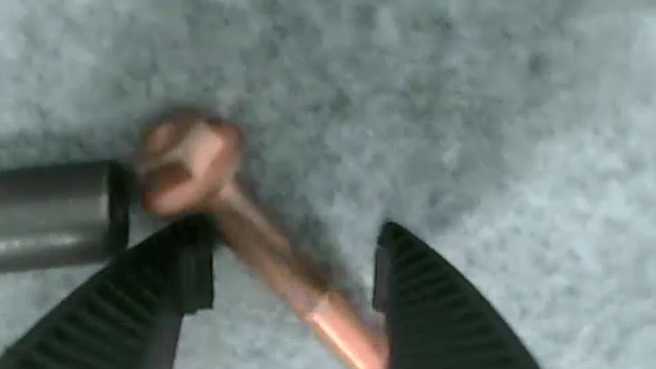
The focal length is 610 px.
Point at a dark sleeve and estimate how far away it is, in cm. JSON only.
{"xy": [17, 218], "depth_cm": 11.2}
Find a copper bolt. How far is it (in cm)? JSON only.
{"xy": [221, 195], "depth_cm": 11.4}
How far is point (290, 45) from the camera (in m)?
0.10
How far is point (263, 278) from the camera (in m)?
0.12
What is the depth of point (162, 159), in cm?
10.9
